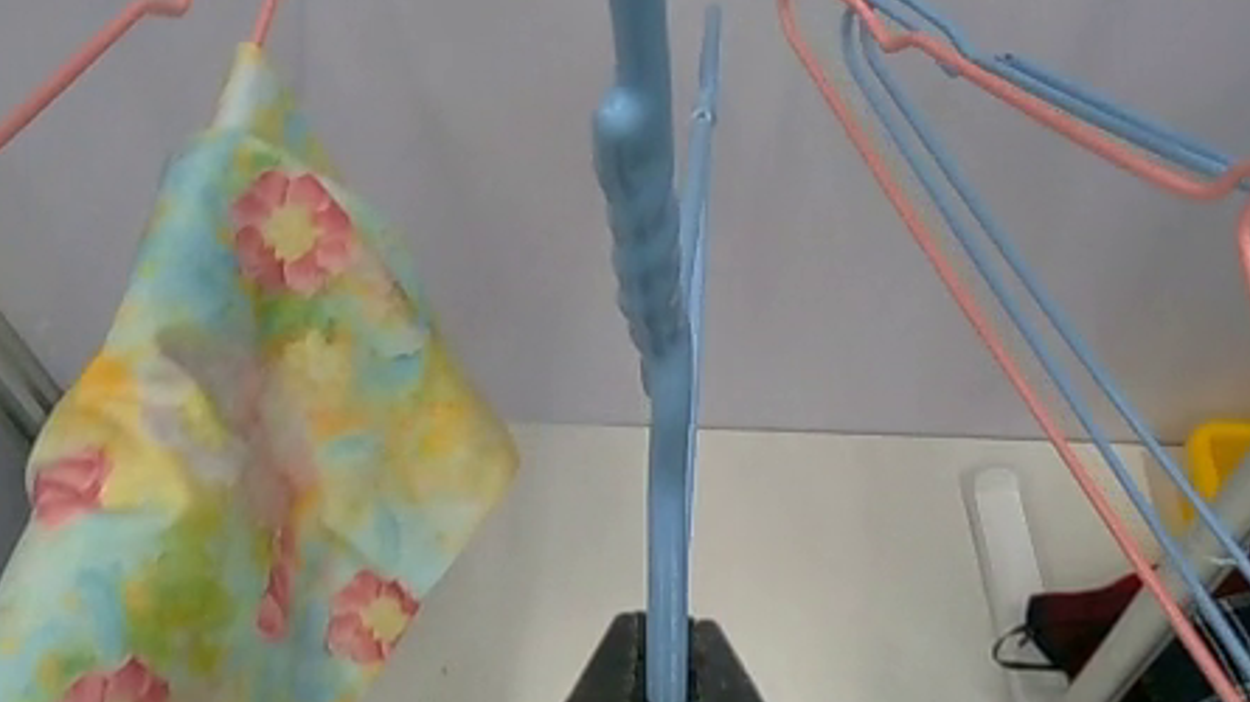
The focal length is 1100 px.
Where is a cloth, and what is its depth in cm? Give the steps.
Pixel: (273, 461)
Endpoints: (46, 430), (416, 607)
Span in pixels = √((416 - 46)² + (607 - 430)²) = 410 px
Actual span ≈ 14.3 cm
Depth = focal length × actual span / span in pixels = 1100 × 14.3 / 410 = 38.4 cm
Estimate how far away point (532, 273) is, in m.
0.628
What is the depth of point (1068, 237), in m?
0.593
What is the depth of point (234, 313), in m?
0.367
